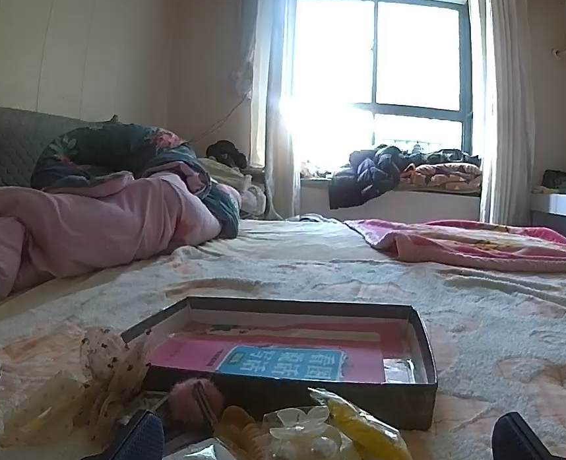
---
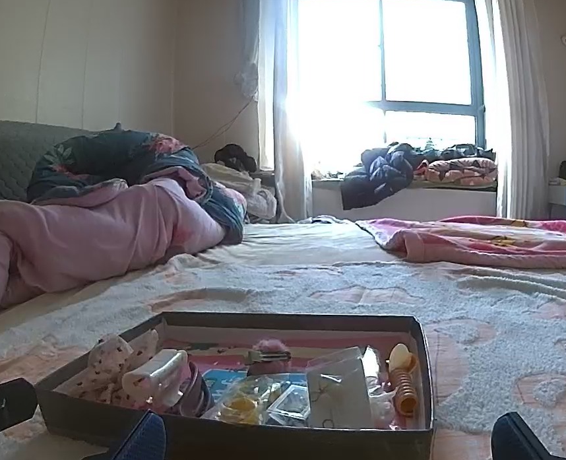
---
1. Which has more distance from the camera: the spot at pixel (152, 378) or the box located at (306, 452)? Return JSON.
{"answer": "spot at pixel (152, 378)"}
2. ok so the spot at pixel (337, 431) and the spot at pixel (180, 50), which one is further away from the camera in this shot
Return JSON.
{"answer": "spot at pixel (180, 50)"}
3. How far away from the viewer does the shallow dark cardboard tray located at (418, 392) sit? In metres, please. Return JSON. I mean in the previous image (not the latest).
{"answer_m": 0.26}
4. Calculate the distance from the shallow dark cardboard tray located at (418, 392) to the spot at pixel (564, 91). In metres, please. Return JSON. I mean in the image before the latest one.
{"answer_m": 3.45}
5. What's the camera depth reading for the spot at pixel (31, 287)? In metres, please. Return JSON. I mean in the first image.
{"answer_m": 0.79}
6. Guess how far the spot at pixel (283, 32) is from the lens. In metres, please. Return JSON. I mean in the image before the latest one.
{"answer_m": 2.86}
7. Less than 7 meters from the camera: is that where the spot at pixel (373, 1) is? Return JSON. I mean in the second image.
{"answer": true}
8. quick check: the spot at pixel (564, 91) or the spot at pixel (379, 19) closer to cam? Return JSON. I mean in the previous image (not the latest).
{"answer": "spot at pixel (564, 91)"}
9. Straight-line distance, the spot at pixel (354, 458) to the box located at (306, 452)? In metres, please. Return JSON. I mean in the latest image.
{"answer_m": 0.03}
